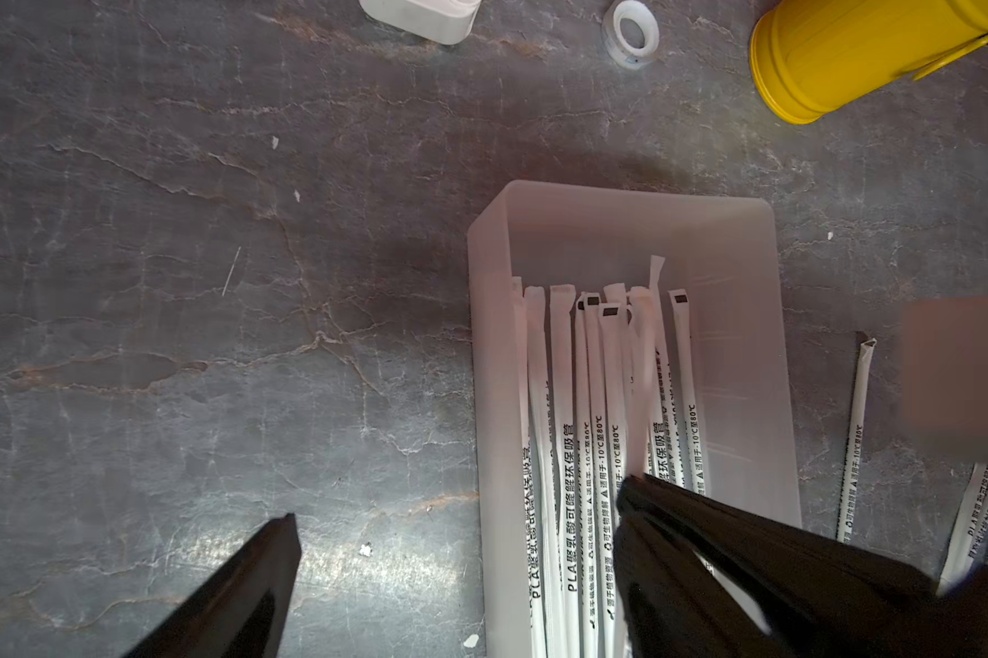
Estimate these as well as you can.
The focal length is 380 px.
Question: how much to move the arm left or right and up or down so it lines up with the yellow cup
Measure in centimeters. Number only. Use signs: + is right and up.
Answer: [+27, +13]

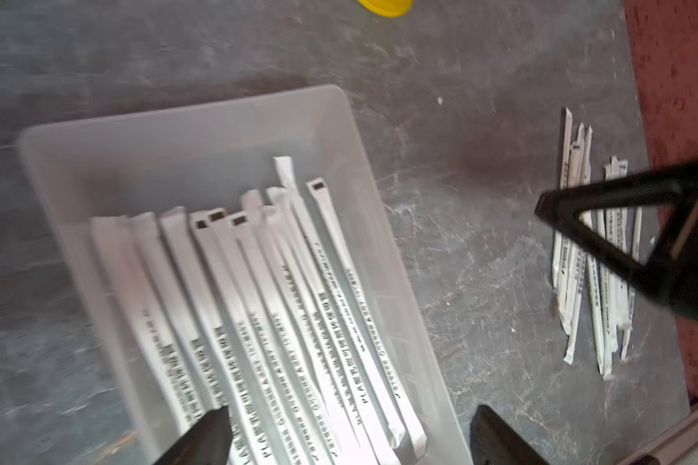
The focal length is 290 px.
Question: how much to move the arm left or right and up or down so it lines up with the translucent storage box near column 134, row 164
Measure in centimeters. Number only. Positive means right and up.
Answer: [-14, +5]

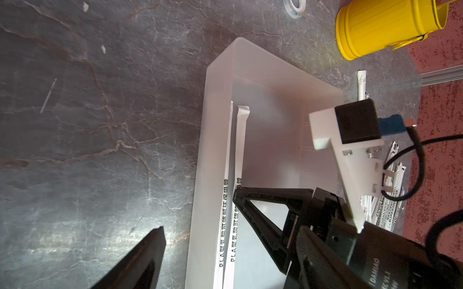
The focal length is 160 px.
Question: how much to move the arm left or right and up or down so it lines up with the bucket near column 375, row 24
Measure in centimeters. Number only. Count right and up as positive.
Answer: [+23, +13]

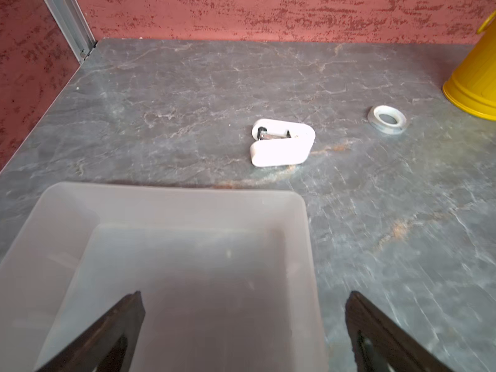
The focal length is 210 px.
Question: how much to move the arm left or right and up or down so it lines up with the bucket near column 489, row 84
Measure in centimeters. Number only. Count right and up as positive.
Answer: [+31, +8]

